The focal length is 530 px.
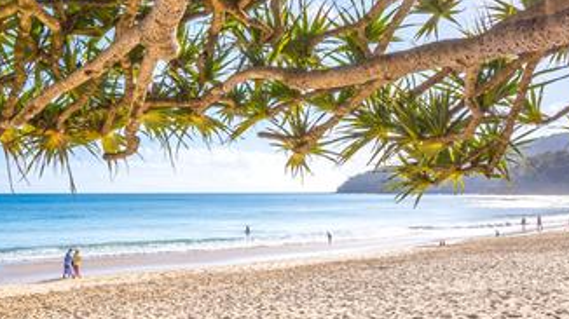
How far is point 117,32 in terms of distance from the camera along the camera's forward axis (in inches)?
58.7

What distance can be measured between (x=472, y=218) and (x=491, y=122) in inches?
1583

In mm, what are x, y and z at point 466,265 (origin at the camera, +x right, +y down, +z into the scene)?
(3936, 2290, 11696)

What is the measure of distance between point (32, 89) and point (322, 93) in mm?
1159

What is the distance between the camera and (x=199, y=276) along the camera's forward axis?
13.3 m

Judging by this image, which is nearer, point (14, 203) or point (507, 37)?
point (507, 37)

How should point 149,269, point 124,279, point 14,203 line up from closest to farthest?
point 124,279 < point 149,269 < point 14,203

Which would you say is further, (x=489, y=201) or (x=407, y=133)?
(x=489, y=201)

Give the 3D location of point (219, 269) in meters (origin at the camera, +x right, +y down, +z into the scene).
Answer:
(-1.94, 3.19, 15.45)

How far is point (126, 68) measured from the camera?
177 cm

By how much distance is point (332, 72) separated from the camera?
160 cm

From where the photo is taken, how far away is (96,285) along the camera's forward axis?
40.8 ft

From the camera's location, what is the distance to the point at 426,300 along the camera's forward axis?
7115 mm

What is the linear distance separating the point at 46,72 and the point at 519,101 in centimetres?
185

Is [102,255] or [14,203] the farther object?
[14,203]

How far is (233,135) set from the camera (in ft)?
7.66

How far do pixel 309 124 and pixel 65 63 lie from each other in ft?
3.43

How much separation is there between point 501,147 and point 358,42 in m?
0.77

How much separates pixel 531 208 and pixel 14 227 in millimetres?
46587

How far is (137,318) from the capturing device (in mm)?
7268

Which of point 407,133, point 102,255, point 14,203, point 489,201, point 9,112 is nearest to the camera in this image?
point 9,112

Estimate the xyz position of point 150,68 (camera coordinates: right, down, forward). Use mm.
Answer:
(-368, -250, 1419)

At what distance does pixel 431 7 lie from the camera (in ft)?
7.48
